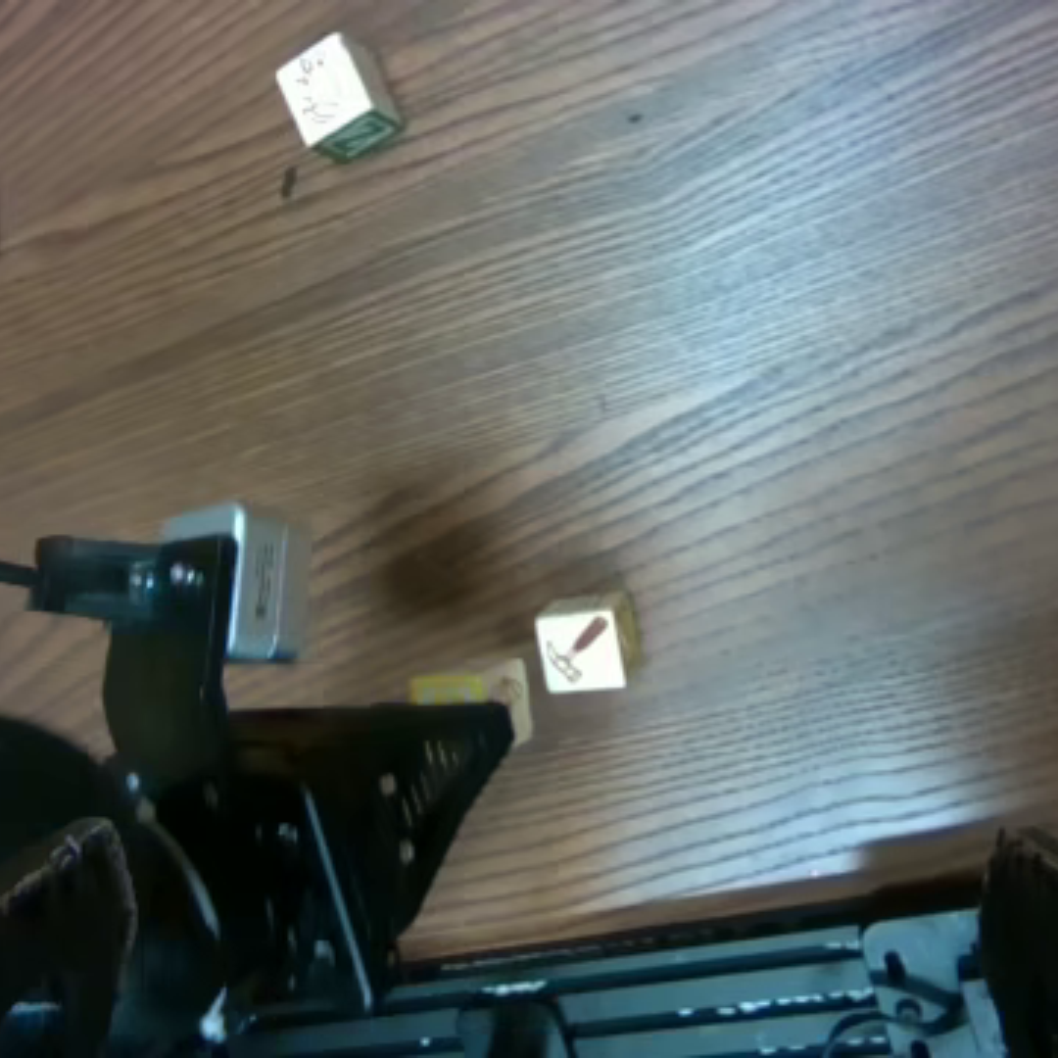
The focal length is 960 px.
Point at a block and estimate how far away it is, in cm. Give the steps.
Location: (345, 116)
Endpoints: (295, 117), (381, 79)
Size in pixels = √((381 − 295)² + (117 − 79)²) = 94 px
Real size ≈ 3.5 cm
Depth = focal length × real size / size in pixels = 960 × 3.5 / 94 = 35.7 cm
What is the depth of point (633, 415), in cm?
36.4
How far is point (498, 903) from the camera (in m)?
0.41
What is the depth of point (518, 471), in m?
0.38
